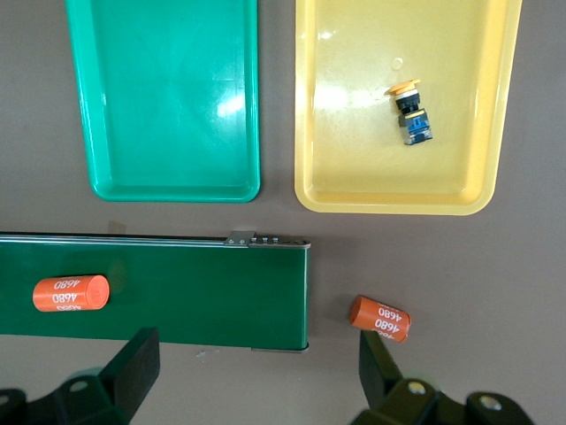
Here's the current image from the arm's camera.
What width must the gripper clear to close on the cylinder near (73, 292)? (in millimetres)
Answer:
46 mm
Give the true size of the cylinder near (73, 292) along its longest axis. (in millimetres)
Answer:
101 mm
Tell me the distance from the viewpoint to the cylinder near (73, 292). (in millimetres)
Answer:
460 mm
Work out how far the yellow tray near (360, 48) is from the camera's viewpoint. (in millimetres)
Answer:
446 mm
